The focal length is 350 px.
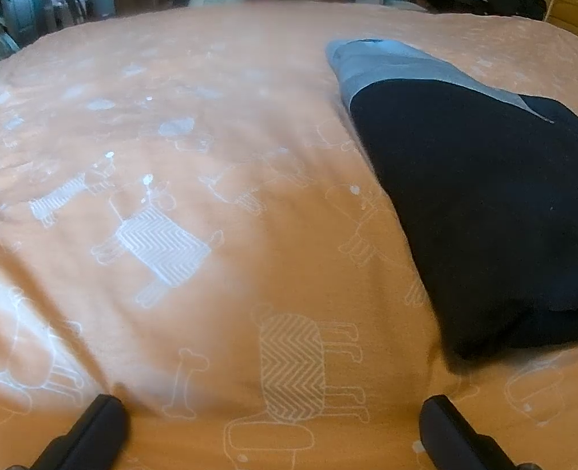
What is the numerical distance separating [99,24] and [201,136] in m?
1.006

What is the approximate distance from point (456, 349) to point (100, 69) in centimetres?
48.8

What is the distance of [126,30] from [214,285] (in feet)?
2.550

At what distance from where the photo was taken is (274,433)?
91mm

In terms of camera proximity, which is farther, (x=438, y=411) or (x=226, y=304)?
(x=226, y=304)

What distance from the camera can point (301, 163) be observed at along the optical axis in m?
0.197

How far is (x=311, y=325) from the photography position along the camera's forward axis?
0.395 feet

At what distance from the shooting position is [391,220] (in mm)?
165

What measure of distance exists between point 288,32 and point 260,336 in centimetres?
56.6

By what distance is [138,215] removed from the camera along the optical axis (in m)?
0.159

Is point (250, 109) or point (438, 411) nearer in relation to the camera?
point (438, 411)

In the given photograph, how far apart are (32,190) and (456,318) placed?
0.239 meters

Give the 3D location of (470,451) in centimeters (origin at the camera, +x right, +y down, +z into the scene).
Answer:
(4.6, 5.1, 6.6)

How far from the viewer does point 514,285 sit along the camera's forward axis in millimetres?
116

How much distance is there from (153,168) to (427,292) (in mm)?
157

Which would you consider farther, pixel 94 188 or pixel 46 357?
pixel 94 188

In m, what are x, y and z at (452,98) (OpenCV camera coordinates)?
(0.124, -0.110, 0.236)

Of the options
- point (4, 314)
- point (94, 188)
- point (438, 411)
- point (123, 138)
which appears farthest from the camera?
point (123, 138)

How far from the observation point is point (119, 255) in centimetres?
13.9

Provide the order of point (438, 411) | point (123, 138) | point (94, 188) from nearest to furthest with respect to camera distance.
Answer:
1. point (438, 411)
2. point (94, 188)
3. point (123, 138)

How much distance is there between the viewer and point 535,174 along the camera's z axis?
0.172m

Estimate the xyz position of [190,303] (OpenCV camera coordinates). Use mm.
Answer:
(-36, 24, 124)

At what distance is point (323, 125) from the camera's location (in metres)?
0.239
